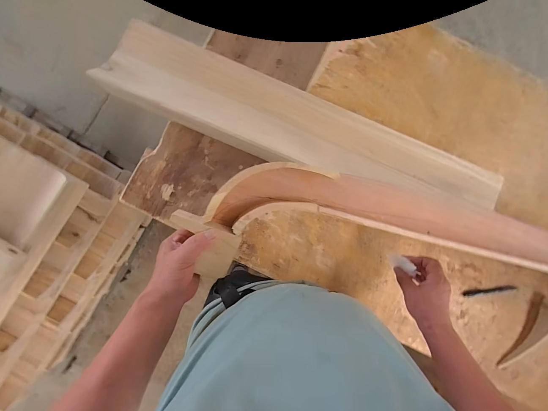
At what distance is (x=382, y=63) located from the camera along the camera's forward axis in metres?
0.633

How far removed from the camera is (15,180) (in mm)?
717

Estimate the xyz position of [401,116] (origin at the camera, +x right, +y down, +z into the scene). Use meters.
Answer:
(0.322, -0.225, 0.632)

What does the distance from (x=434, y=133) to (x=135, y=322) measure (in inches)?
28.90

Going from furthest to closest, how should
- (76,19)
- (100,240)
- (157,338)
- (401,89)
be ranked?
1. (76,19)
2. (100,240)
3. (401,89)
4. (157,338)

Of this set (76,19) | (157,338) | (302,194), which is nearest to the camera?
(157,338)

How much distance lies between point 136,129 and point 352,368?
137.6cm

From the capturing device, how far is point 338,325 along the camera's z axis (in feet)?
0.861

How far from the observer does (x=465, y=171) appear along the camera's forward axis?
22.65 inches

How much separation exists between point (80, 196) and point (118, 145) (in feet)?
1.858

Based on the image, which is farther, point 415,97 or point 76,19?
point 76,19

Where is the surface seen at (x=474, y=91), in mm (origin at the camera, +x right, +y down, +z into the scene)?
(506, -288, 631)

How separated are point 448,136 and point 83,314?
1462 millimetres

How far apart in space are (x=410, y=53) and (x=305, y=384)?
76.0 centimetres

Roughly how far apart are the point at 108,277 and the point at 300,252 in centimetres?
94.9

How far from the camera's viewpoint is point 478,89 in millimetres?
631

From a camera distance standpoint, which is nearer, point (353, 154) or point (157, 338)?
point (157, 338)

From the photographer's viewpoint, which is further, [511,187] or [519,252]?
[511,187]

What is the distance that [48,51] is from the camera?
4.117 ft

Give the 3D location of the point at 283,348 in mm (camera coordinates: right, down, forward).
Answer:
(8, 132, 231)

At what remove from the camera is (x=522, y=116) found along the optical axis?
663 millimetres

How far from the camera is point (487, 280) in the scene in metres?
0.609

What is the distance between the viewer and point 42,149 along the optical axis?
850 mm
